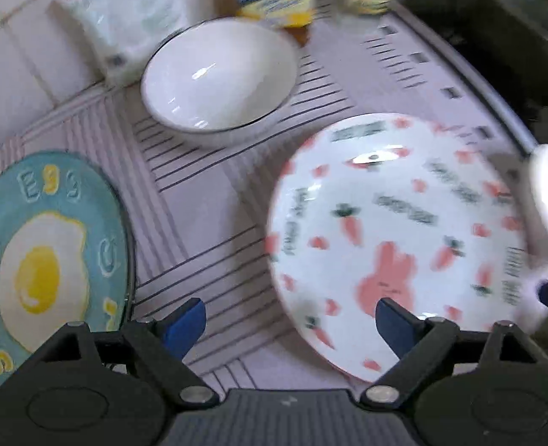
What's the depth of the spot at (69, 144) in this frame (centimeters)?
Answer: 24.5 cm
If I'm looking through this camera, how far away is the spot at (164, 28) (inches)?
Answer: 9.3 in
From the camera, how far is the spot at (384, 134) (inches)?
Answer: 9.0 in
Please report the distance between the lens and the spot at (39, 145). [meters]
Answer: 0.245 m
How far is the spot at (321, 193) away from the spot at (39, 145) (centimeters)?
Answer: 27.7 cm
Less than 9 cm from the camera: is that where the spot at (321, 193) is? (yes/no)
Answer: no
